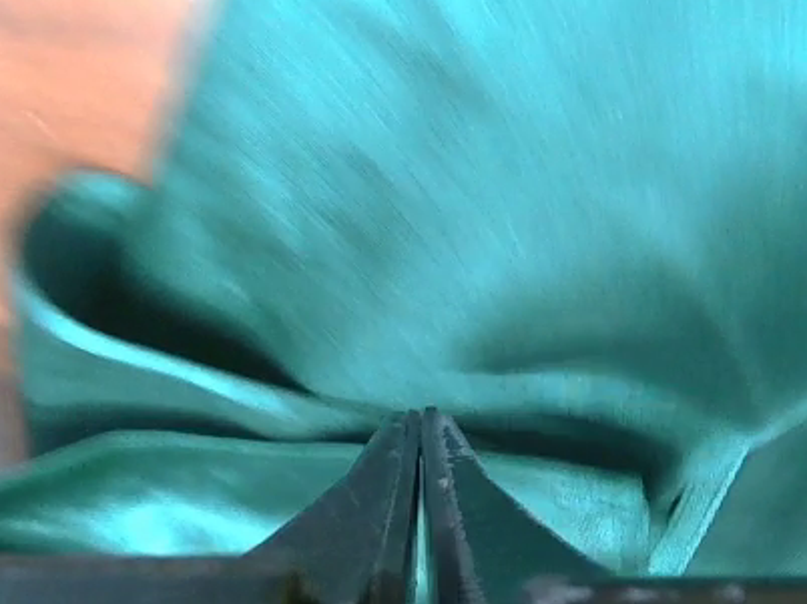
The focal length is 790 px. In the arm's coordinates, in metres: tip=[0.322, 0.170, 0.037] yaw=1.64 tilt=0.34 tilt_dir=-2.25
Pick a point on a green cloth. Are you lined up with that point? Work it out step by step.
Green cloth: pixel (631, 153)
Spot straight below the gripper: (450, 343)
Error right in the picture: about 0.031 m
Error up in the picture: about 0.048 m
Picture right, in the arm's axes = (cos(yaw), sin(yaw)) = (cos(1.64), sin(1.64)) = (-0.069, 0.998)
Picture up, in the arm's axes = (-sin(yaw), cos(yaw)) = (-0.998, -0.069)
Move = error right * picture right + error up * picture up = 0.031 * (-0.069, 0.998) + 0.048 * (-0.998, -0.069) = (-0.050, 0.028) m
New position = tip + move = (0.322, 0.170) + (-0.050, 0.028) = (0.272, 0.198) m
Length of the move = sqrt((-0.050)^2 + 0.028^2) = 0.057 m
Lined up (within 0.02 m)? 0.057 >= 0.02, so no
